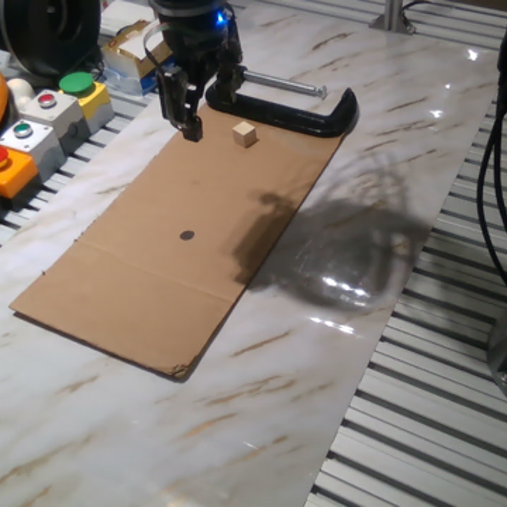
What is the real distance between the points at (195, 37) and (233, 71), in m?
0.119
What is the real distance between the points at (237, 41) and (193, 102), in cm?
11.0
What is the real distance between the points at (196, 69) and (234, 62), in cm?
9.4
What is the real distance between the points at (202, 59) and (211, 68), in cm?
2.6
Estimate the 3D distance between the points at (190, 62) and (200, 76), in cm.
2.2
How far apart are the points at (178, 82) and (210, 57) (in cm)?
7.0
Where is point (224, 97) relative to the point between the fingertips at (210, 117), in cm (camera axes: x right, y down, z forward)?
1.6, -3.2, 2.4
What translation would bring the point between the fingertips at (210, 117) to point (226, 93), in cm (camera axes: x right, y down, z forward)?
1.8, -3.6, 1.7
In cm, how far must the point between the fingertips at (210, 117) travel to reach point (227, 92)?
4.4
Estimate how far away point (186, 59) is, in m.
0.743
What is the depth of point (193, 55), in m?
0.747
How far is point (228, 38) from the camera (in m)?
0.809
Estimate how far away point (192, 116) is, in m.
0.782
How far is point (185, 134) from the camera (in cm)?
80.8
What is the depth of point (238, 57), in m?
0.837
